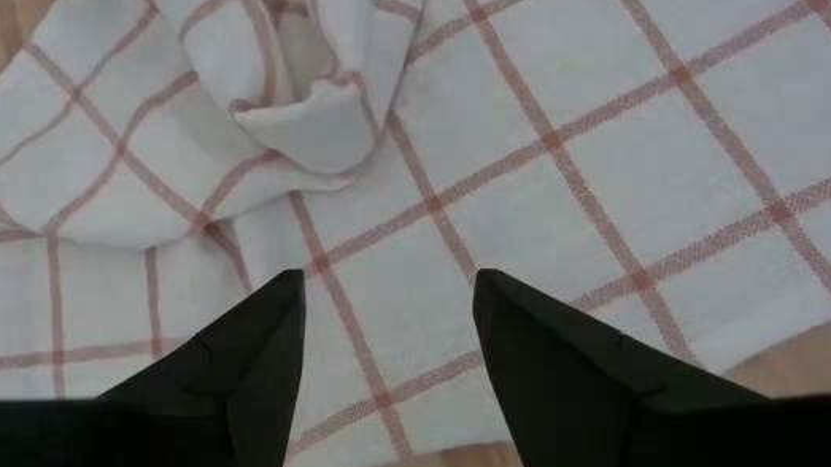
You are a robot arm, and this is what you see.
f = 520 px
| the checkered cloth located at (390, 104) distance (gripper tips) | 13cm |
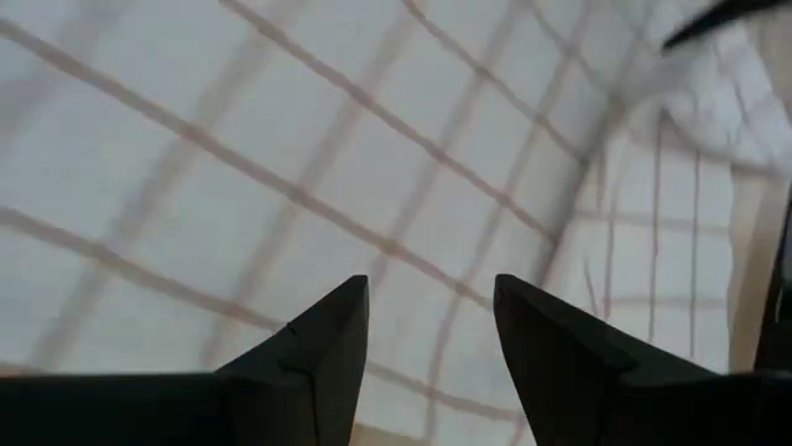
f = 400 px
| the checkered cloth located at (262, 148) distance (gripper tips) | 13cm |
